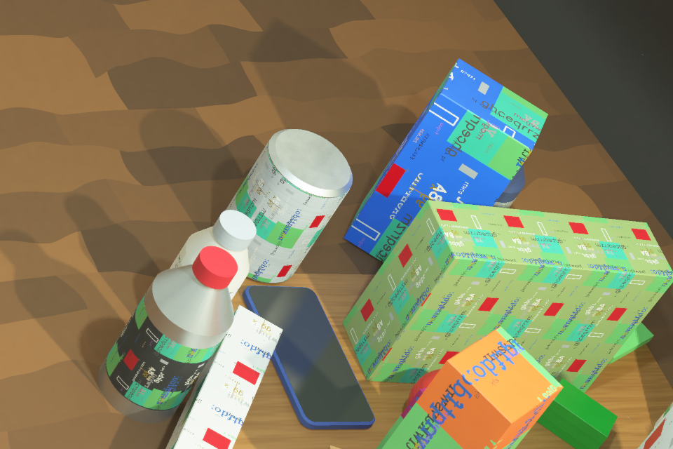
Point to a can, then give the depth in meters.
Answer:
(290, 200), 1.967 meters

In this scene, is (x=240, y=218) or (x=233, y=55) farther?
(x=233, y=55)

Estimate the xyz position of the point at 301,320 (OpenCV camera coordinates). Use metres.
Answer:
(-0.028, 0.077, 2.006)

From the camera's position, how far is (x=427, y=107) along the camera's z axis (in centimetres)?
207.6

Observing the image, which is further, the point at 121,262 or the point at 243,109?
the point at 243,109

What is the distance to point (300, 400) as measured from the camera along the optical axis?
6.361ft

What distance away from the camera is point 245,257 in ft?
6.19

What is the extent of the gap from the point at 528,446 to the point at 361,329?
16.7 centimetres

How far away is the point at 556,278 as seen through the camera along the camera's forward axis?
198.3cm

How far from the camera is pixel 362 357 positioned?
201.1 cm

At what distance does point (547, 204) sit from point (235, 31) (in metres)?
0.33

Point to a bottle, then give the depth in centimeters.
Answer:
(170, 338), 180.3 centimeters

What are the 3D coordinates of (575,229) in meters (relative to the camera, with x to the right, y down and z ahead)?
(0.191, 0.004, 2.019)

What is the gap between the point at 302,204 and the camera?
1.97 metres

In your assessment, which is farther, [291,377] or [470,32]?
[470,32]

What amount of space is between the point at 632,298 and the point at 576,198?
0.987ft

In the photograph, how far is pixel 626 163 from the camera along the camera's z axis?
8.242ft

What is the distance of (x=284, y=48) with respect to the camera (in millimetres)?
2278

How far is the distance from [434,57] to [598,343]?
1.375 feet
